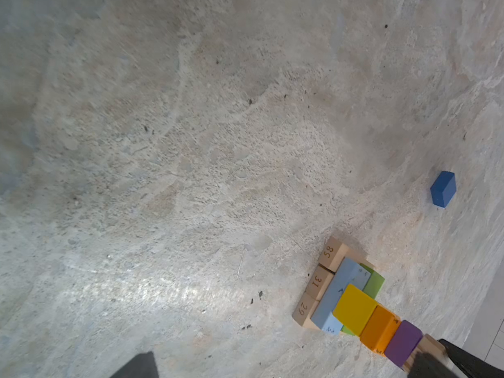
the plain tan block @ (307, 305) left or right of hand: Right
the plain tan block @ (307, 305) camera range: 23.9cm
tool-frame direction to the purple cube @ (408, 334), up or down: Down
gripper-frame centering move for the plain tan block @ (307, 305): 2.3cm right, 8.9cm down
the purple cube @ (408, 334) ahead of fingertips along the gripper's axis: 8.0cm
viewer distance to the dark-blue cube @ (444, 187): 32.9cm
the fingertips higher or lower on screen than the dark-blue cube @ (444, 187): Lower
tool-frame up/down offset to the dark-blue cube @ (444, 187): 3.7cm down
